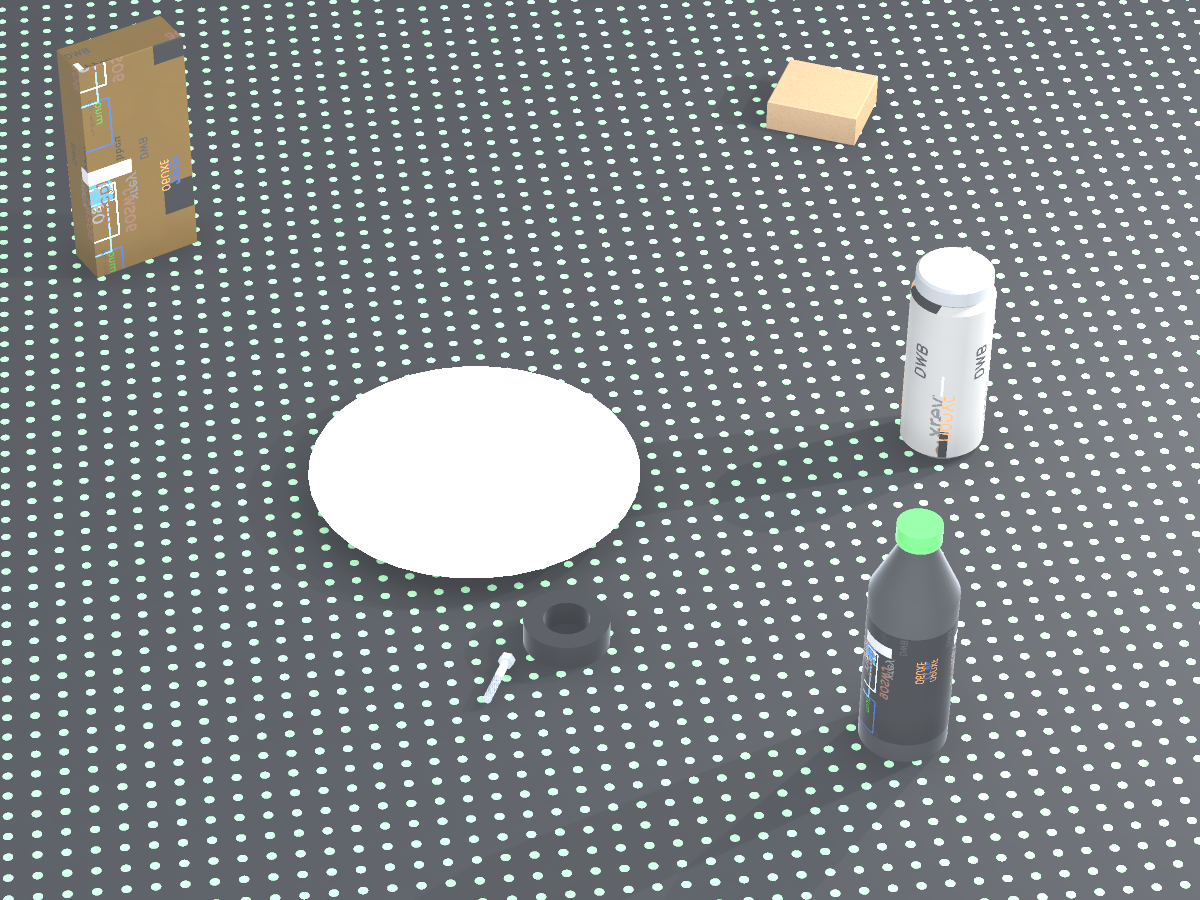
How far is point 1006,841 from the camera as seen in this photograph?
2400 mm

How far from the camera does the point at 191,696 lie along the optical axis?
2.497 metres

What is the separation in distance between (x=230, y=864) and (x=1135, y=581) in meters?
0.670

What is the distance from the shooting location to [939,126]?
3028 millimetres

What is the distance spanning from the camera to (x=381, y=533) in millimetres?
2612

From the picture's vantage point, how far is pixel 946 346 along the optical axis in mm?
2627

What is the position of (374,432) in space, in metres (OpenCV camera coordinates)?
(-0.163, -0.013, 2.698)

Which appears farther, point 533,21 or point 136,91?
point 533,21

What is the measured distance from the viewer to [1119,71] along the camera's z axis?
309.3cm

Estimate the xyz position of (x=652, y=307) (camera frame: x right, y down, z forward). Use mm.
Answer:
(40, -108, 2836)

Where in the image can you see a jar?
(948, 352)

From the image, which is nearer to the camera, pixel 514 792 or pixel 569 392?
pixel 514 792

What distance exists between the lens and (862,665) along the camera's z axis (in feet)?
8.025

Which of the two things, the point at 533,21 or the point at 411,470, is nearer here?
the point at 411,470

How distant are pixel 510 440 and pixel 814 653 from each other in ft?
1.003

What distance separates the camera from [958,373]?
2.643 metres

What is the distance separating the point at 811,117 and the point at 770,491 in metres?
0.448

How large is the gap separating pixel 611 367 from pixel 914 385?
24.5cm
